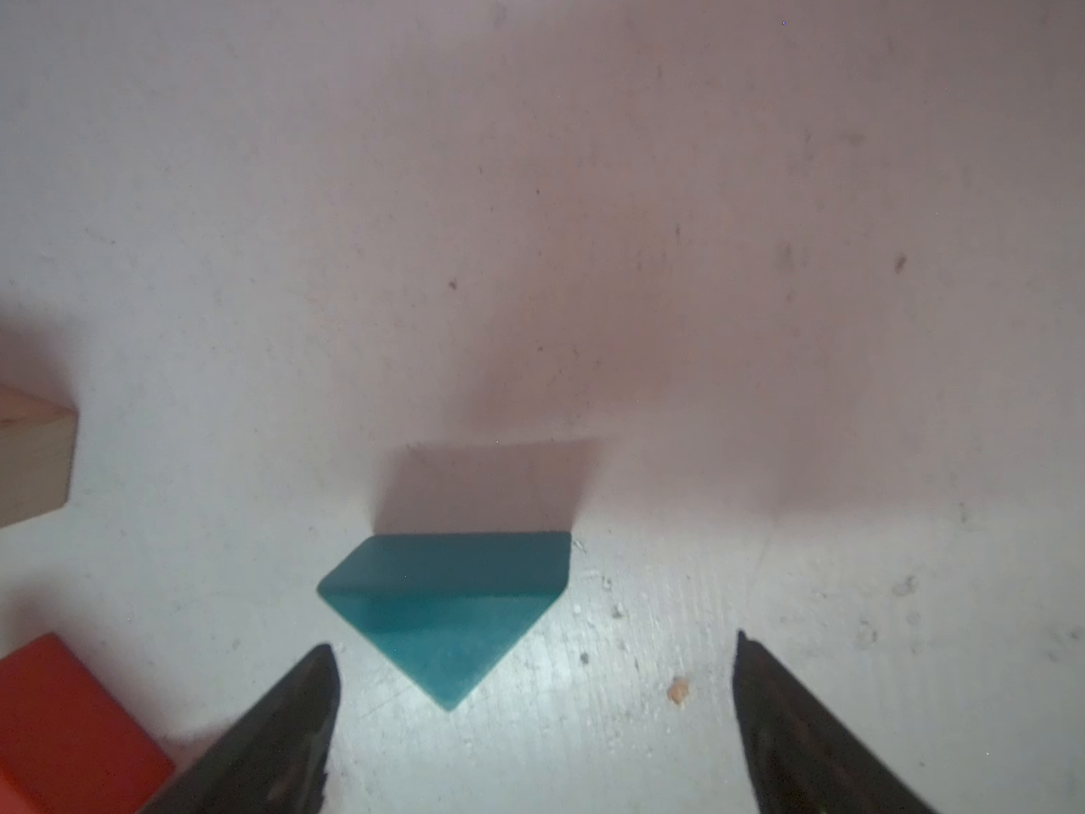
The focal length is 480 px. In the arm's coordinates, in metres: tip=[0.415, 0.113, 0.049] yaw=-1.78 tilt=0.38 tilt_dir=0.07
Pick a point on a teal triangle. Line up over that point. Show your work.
Teal triangle: at (441, 614)
Spot straight below the gripper: (561, 582)
Offset right in the picture ≈ -0.024 m
Offset up in the picture ≈ 0.005 m, after correcting for the viewing angle (in raw pixels, the point is below the landing spot)
Picture right, in the arm's axes = (cos(yaw), sin(yaw)) = (cos(-1.78), sin(-1.78)) = (-0.208, -0.978)
Picture up, in the arm's axes = (-sin(yaw), cos(yaw)) = (0.978, -0.208)
Move = offset right · picture right + offset up · picture up = -0.024 · (-0.208, -0.978) + 0.005 · (0.978, -0.208) = (0.010, 0.022) m
Goal = tip + move = (0.415, 0.113) + (0.010, 0.022) = (0.425, 0.135) m
Length of the move = √(0.010² + 0.022²) = 0.024 m
Lined up before moving (within 0.02 m)? 0.024 ≥ 0.02, so no
